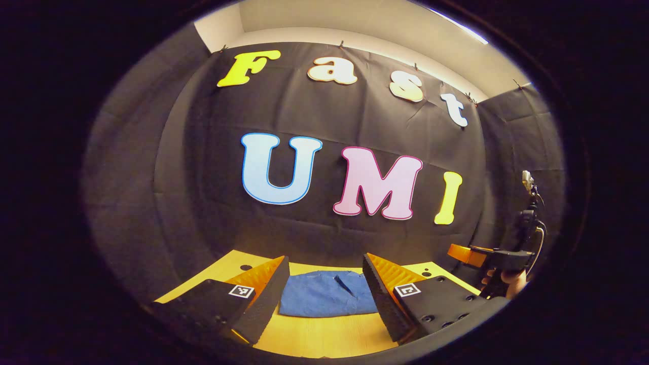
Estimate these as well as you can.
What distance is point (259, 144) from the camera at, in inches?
22.8 inches.
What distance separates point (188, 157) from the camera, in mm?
563 millimeters.
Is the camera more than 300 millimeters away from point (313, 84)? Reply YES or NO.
YES.
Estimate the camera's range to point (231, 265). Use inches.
21.2 inches.
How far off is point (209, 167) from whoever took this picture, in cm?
60.3 centimeters.
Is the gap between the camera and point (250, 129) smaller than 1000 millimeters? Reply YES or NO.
YES.
